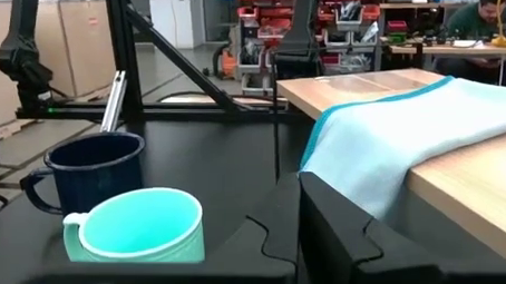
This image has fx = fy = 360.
Required end-effector translation to the turquoise cup? [centimetres] Answer in a sentence.
To bring the fingertips to the turquoise cup, the gripper must move 11.0 centimetres to the left, 12.9 centimetres down and 15.2 centimetres forward.

